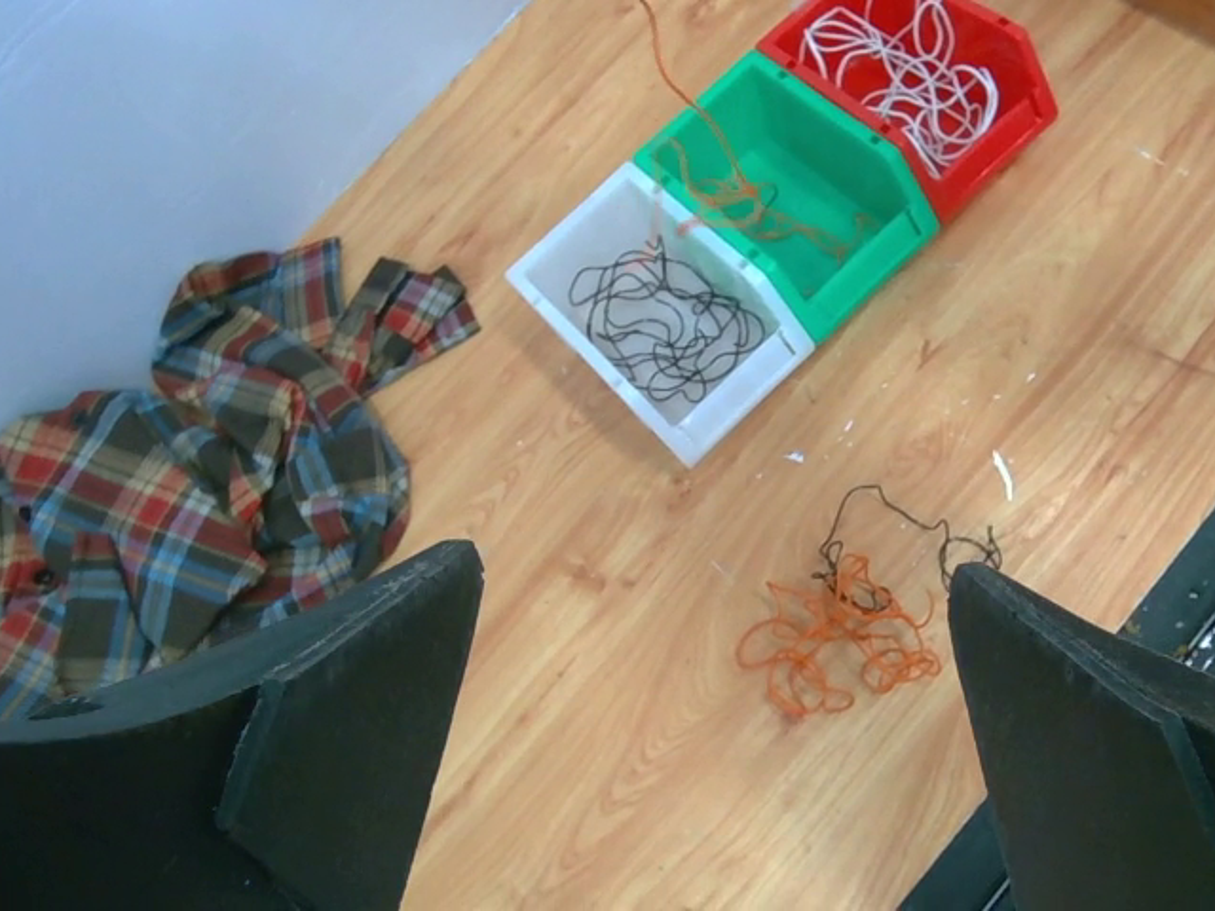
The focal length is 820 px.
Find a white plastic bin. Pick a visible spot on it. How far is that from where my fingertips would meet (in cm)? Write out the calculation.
Where the fingertips would meet: pixel (711, 566), depth ≈ 14.9 cm
White plastic bin: pixel (631, 219), depth ≈ 59.0 cm
Forward = object depth − fingertip depth = 59.0 − 14.9 = 44.1 cm
Right of the fingertips ≈ -6.0 cm
Down from the fingertips ≈ -19.5 cm
Total distance = √(forward² + right² + down²) = √(44.1² + (-6.0)² + (-19.5)²) = 48.6 cm
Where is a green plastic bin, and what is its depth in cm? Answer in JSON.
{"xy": [832, 175], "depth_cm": 60.6}
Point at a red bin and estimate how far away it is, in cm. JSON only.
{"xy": [993, 42], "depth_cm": 55.9}
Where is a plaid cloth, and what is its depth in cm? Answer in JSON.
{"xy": [160, 517], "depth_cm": 58.7}
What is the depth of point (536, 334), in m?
0.640
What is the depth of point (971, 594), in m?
0.134
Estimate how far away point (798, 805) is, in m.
0.502
